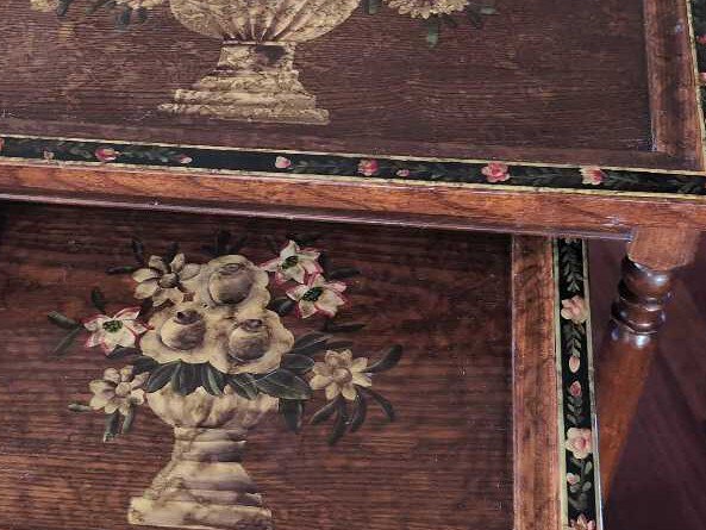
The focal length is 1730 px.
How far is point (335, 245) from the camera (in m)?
1.085
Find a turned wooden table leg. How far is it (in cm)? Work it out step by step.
Position in the image: (635, 335)
Edges: (603, 493), (664, 230)
Apparent size = √((664 - 603)² + (493 - 230)²) = 270 px
Physical size ≈ 16.4 cm
Distance = focal length · physical size / apparent size = 1730 · 16.4 / 270 = 105.1 cm
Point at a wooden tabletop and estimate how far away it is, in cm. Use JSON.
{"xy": [299, 14], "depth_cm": 103.6}
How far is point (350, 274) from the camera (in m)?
1.065
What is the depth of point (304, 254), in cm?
108.1
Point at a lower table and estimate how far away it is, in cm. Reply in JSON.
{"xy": [229, 449], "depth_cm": 98.5}
